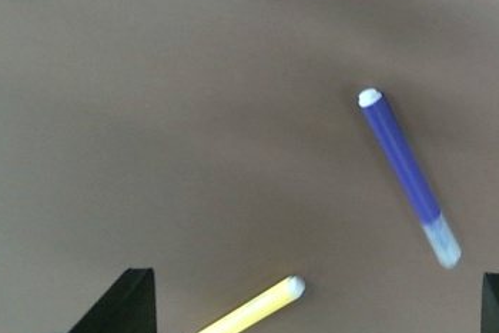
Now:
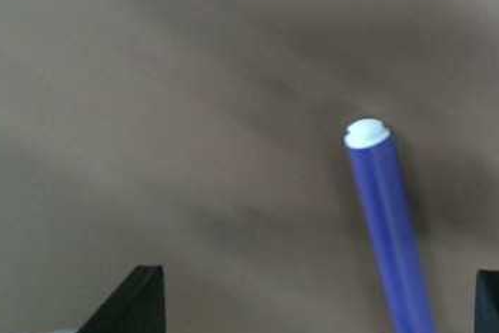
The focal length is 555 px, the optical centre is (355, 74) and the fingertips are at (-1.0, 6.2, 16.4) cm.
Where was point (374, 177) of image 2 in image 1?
[379, 123]
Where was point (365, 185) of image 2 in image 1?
[375, 126]
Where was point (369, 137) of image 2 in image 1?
[371, 100]
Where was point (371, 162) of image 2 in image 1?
[375, 114]
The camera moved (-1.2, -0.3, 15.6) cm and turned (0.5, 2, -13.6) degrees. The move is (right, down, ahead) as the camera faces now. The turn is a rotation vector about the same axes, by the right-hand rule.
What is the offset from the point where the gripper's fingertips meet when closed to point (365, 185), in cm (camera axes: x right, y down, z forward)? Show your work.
In image 1: (375, 126)
Lens distortion: small
Corrected for the turn = (375, 126) rotated by (-0.5, -2, 13.6) degrees = (342, 132)
Disparity in y = 132 − 185 = -53 px
Pixels from centre = 132 − 74 = 58 px
Depth = (focal length × move down − pixels from centre × move ahead) ÷ disparity = (555 × (-0.3) − 58 × 15.6) ÷ (-53) = (-166.5 − 904.8) ÷ (-53) = -1071.3 ÷ (-53) = 20.2 cm
Right of the camera = (x − centre x) × depth ÷ focal length = (365 − 355) × 20.2 ÷ 555 = 0.4 cm
Down from the camera = (y − centre y) × depth ÷ focal length = (185 − 74) × 20.2 ÷ 555 = 4.0 cm
From the fingertips = (right, down, depth) − fingertips = (0.4, 4.0, 20.2) − (-1.0, 6.2, 16.4) = (1.4, -2.2, 3.8) cm
Between the fingers? no
